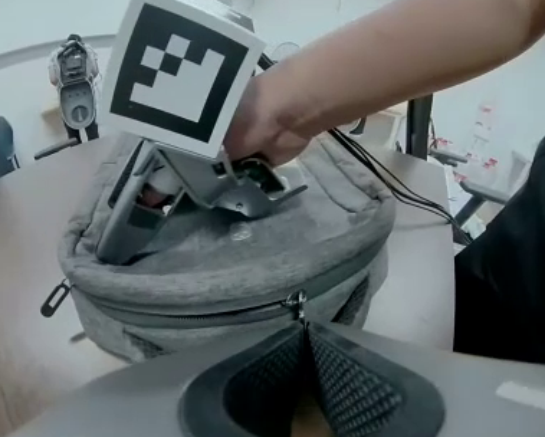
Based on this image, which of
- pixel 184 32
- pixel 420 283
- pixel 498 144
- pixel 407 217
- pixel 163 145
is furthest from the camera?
pixel 498 144

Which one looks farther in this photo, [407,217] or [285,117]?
[407,217]

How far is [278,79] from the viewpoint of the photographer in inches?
4.78

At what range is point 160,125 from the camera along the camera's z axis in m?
0.095

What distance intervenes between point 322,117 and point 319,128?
0.011 metres

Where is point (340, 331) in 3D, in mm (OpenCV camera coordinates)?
(31, 54, 93)

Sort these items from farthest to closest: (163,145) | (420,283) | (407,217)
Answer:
1. (407,217)
2. (420,283)
3. (163,145)

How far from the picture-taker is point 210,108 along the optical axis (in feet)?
0.318

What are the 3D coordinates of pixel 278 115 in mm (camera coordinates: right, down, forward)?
(3, -66, 133)

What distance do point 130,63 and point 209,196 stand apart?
0.266ft

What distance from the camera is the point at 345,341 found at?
83 millimetres

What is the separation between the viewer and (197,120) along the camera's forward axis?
0.324 feet

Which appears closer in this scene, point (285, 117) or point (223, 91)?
point (223, 91)

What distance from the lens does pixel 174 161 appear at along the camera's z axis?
112 mm

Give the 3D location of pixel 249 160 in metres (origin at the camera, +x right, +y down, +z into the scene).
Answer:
(-0.017, -0.043, 0.157)

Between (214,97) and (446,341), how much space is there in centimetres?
23.1

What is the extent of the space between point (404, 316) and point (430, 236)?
0.130 metres

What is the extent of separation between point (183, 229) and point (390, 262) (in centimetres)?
19.8

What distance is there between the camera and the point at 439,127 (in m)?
2.316

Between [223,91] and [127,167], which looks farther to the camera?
[127,167]

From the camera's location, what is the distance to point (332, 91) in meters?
0.119

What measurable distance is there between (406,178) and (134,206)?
1.379 feet

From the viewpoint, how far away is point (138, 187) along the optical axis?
121 millimetres
